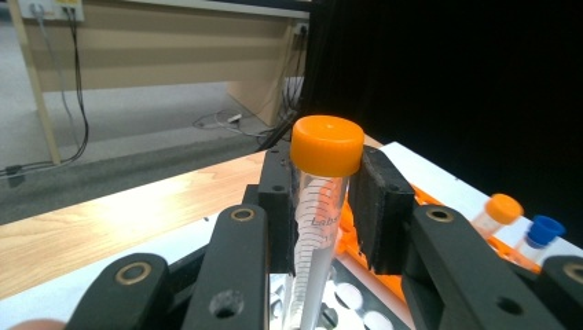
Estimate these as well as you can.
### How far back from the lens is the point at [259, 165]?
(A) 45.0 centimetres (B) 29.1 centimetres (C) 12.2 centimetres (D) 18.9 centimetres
(A)

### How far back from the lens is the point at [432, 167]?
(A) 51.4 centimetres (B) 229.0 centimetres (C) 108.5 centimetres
(A)

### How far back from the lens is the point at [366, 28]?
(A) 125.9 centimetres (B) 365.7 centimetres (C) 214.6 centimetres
(A)

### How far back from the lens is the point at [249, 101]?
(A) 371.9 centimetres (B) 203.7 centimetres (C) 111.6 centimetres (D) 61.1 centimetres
(B)

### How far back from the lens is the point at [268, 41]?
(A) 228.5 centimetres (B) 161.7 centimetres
(B)

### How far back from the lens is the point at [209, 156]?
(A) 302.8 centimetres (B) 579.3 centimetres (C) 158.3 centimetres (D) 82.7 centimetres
(C)

